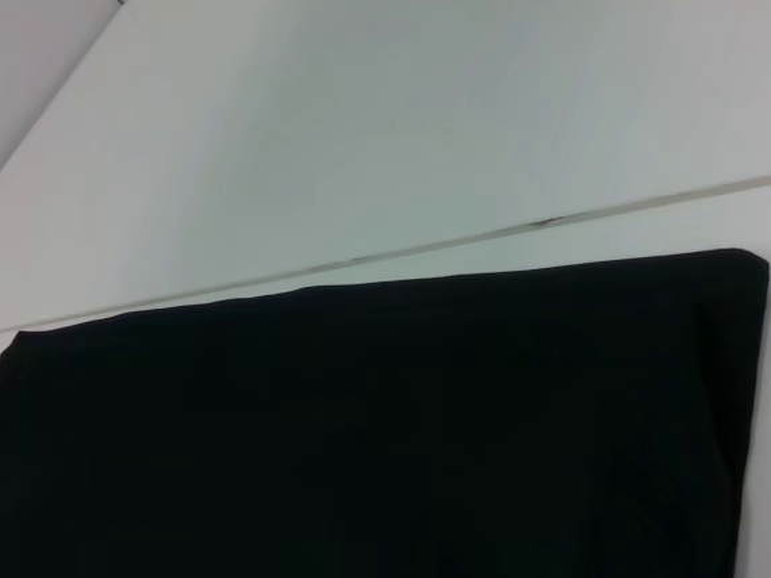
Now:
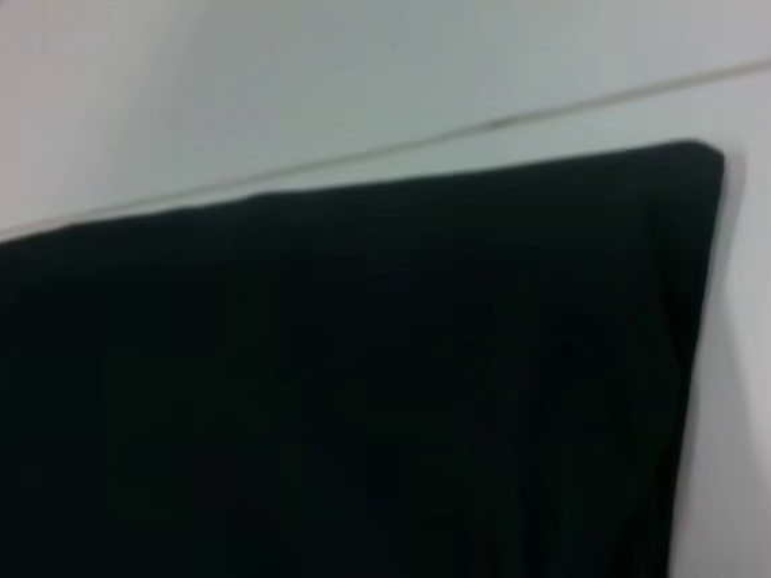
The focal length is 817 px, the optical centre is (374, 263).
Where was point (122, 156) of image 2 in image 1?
[176, 245]
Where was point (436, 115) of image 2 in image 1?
[480, 214]
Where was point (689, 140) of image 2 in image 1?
[732, 248]
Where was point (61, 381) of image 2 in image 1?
[113, 471]
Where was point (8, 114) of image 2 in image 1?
[68, 201]
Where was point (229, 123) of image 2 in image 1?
[279, 216]
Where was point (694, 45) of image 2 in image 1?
[735, 151]
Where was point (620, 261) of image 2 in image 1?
[667, 371]
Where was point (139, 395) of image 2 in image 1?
[189, 490]
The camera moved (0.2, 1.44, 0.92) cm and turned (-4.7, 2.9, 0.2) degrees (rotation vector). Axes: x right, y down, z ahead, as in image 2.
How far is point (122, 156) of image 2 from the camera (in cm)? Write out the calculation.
Same point in image 1: (176, 245)
Lens distortion: small
Corrected for the turn = (176, 245) rotated by (4.7, -2.9, -0.2) degrees = (130, 178)
Parallax in y = 178 - 156 = 22 px
Pixels from centre = 178 - 263 = -85 px
Depth = (focal length * move down - pixels from centre * move ahead) / parallax = (817 * 1.44 - (-85) * 0.92) / 22 = (1176.48 - (-78.2)) / 22 = 1254.68 / 22 = 57.0 cm
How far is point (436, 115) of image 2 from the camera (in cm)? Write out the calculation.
Same point in image 1: (480, 214)
Lens distortion: small
Corrected for the turn = (480, 214) rotated by (4.7, -2.9, -0.2) degrees = (439, 146)
Parallax in y = 146 - 115 = 31 px
Pixels from centre = 146 - 263 = -117 px
Depth = (focal length * move down - pixels from centre * move ahead) / parallax = (817 * 1.44 - (-117) * 0.92) / 31 = (1176.48 - (-107.64)) / 31 = 1284.12 / 31 = 41.4 cm
